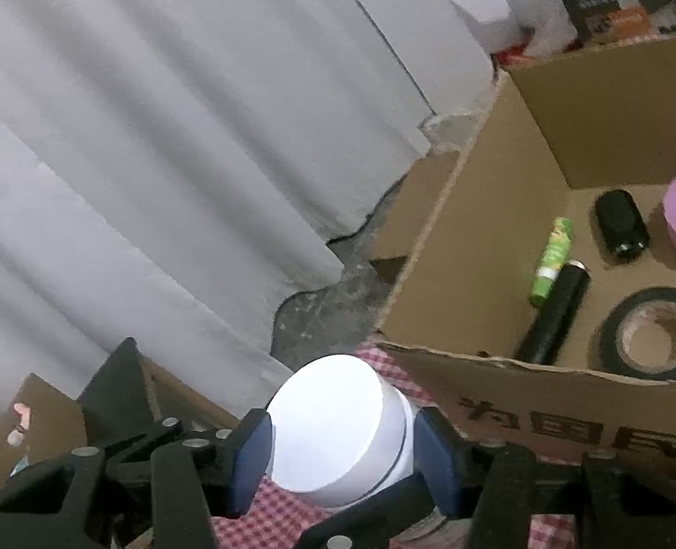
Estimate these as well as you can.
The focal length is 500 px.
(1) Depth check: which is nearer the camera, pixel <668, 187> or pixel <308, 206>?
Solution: Pixel <668, 187>.
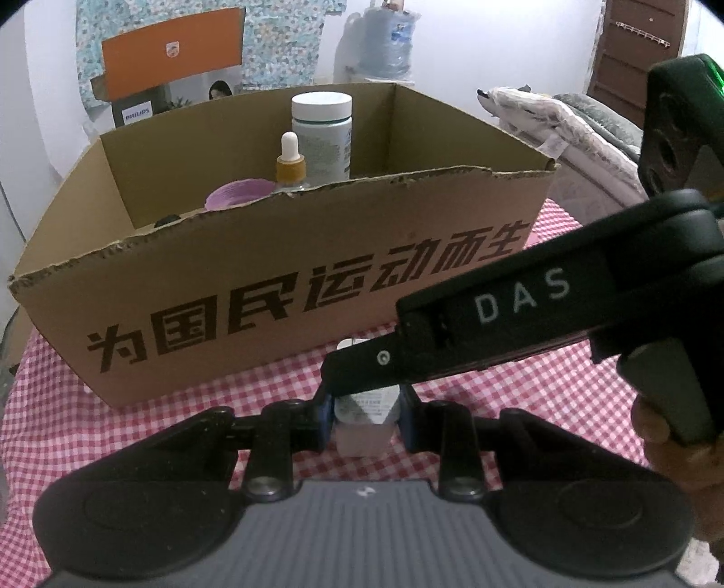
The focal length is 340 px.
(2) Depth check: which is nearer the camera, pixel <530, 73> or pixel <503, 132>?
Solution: Pixel <503, 132>.
